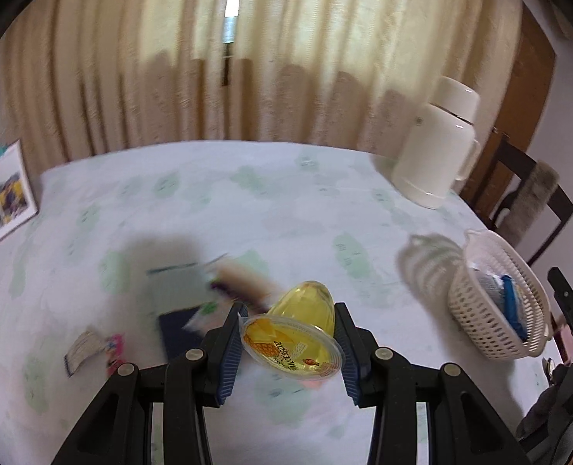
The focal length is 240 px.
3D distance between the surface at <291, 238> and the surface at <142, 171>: 11 in
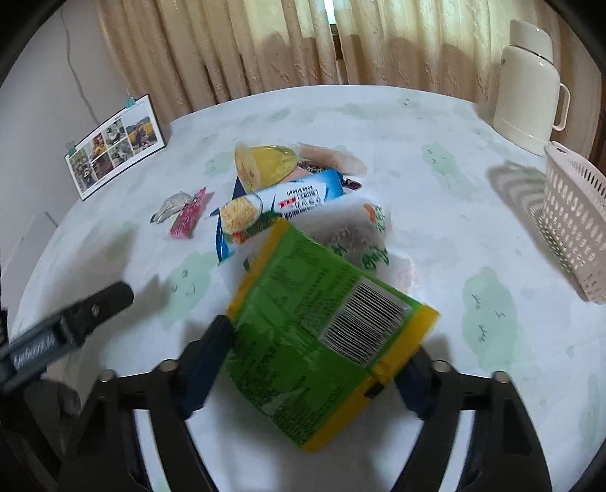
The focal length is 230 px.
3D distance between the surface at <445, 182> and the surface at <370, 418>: 8 in
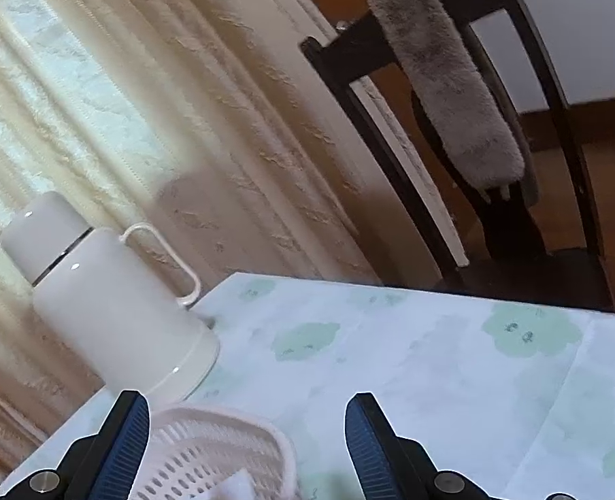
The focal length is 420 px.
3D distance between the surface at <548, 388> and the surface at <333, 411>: 5 in
